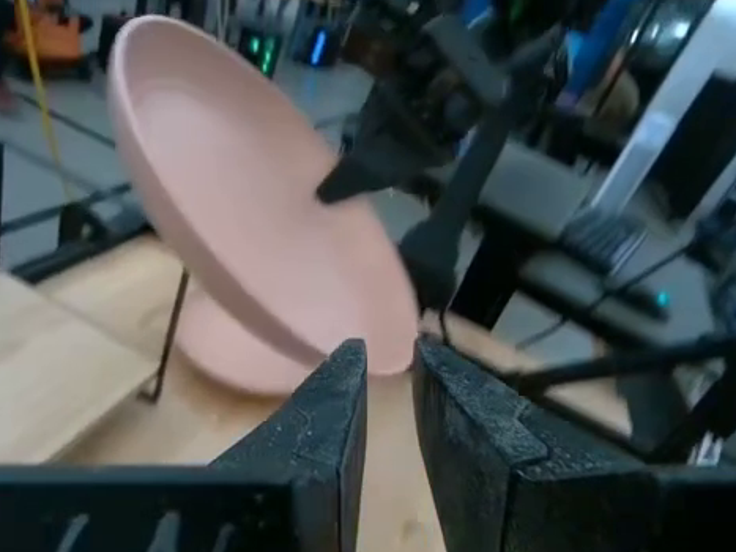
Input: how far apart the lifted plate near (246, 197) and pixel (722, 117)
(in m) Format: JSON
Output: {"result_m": 5.082}
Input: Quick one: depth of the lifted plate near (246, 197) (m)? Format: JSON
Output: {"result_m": 0.274}
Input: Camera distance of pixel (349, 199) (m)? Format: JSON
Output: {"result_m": 0.328}
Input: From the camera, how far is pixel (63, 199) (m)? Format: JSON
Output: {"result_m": 2.314}
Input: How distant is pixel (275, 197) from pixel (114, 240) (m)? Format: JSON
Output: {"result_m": 0.436}
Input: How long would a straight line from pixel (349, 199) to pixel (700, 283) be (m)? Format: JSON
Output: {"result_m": 1.113}
